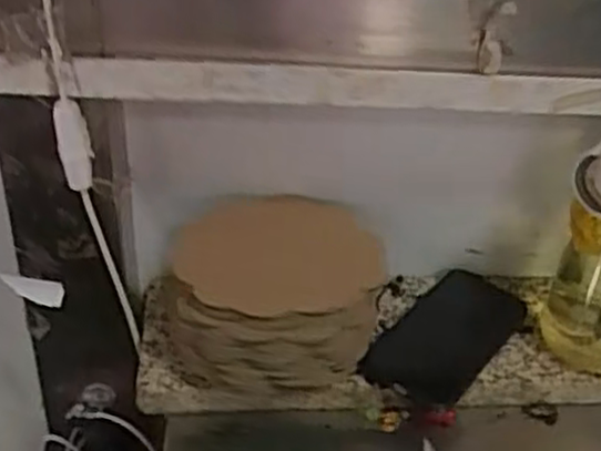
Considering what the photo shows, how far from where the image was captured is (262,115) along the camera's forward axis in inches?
23.36

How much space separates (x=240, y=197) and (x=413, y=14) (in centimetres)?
20.1

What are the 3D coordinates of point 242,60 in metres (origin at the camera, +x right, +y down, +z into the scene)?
(-0.036, -0.103, 0.535)

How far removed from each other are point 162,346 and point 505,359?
0.258m

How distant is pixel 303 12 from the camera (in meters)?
0.520

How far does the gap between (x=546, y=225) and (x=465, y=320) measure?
11.7cm

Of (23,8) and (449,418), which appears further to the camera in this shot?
(449,418)

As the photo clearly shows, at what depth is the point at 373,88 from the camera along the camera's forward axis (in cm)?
54.1

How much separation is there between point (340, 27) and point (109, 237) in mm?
222

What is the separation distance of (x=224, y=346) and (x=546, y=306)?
0.949 feet

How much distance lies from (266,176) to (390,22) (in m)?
0.169

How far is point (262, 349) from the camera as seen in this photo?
54.3 centimetres

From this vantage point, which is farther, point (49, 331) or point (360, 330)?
point (49, 331)

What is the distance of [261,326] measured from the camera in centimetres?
53.9

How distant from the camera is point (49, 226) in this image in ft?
1.979

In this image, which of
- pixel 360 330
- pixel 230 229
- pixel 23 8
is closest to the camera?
pixel 23 8

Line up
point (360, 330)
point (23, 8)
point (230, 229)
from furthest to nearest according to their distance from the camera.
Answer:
point (230, 229) > point (360, 330) > point (23, 8)

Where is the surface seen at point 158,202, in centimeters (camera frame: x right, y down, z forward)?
(-10.6, -1.7, 64.2)

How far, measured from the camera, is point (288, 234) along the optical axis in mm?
615

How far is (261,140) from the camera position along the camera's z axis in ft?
2.022

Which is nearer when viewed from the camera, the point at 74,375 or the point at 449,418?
the point at 449,418

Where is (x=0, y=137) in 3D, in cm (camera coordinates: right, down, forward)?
(-19.2, -5.6, 56.2)

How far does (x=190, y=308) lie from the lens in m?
0.560
